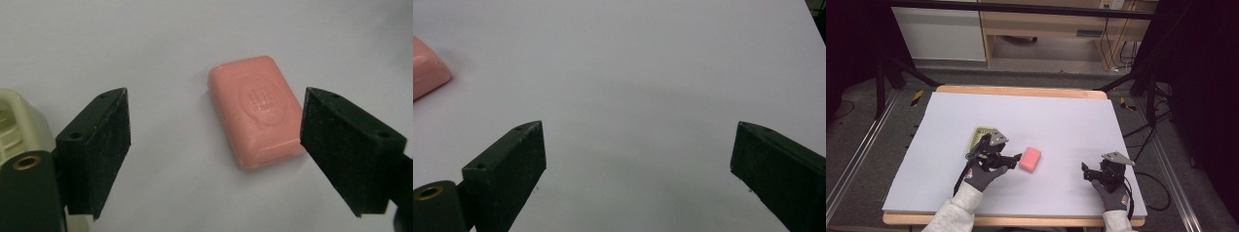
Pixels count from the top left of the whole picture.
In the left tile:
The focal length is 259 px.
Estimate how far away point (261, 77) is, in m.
0.186
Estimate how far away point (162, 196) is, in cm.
16.7
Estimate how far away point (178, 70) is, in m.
0.223
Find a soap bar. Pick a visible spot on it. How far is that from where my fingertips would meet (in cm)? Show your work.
Where the fingertips would meet: at (211, 106), depth ≈ 11.4 cm
Soap bar: at (257, 111), depth ≈ 17.1 cm
Forward = object depth - fingertip depth = 17.1 - 11.4 = 5.7 cm
Right of the fingertips ≈ 3.5 cm
Down from the fingertips ≈ 0.7 cm
Straight-line distance = √(forward² + right² + down²) = √(5.7² + 3.5² + 0.7²) = 6.7 cm
